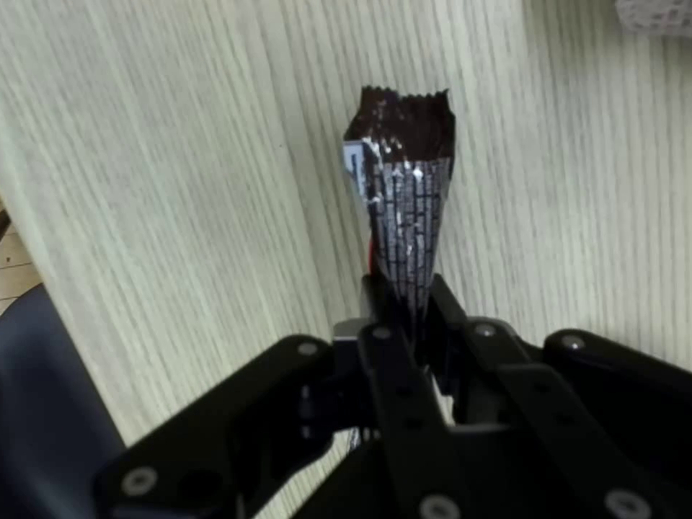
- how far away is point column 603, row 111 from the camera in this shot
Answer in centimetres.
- 18.7 cm or so.
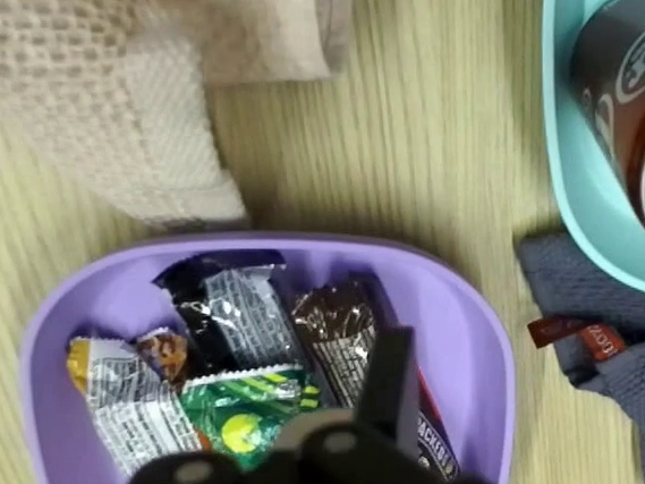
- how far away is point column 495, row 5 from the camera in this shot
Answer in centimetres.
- 28.3 cm or so.
